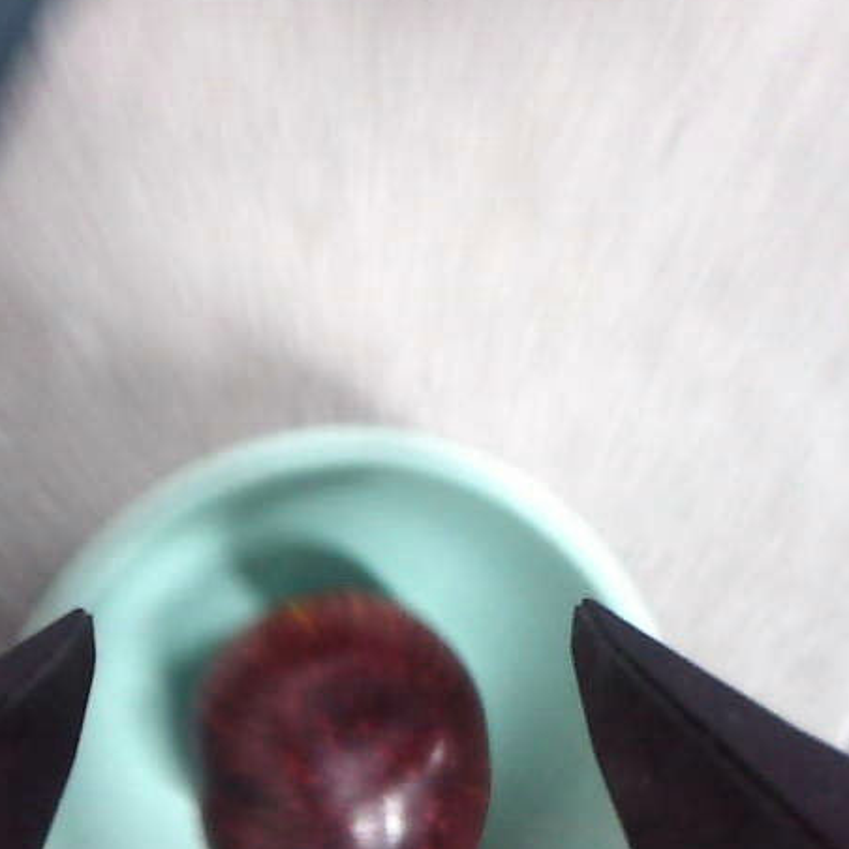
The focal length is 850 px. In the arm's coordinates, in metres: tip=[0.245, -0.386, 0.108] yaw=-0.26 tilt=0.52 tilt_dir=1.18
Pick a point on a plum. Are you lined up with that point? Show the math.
Plum: at (346, 742)
Going straight down, the gripper lands at: (327, 612)
Offset right in the picture: about 0.002 m
Offset up in the picture: about -0.021 m
Picture right, in the arm's axes = (cos(yaw), sin(yaw)) = (cos(-0.26), sin(-0.26)) = (0.966, -0.257)
Picture up, in the arm's axes = (-sin(yaw), cos(yaw)) = (0.257, 0.966)
Move = offset right * picture right + offset up * picture up = 0.002 * (0.966, -0.257) + (-0.021) * (0.257, 0.966) = (-0.003, -0.021) m
Target = tip + move = (0.245, -0.386) + (-0.003, -0.021) = (0.242, -0.407) m
Distance to move = sqrt((-0.003)^2 + (-0.021)^2) = 0.021 m
Lined up (within 0.02 m)? 0.021 >= 0.02, so no
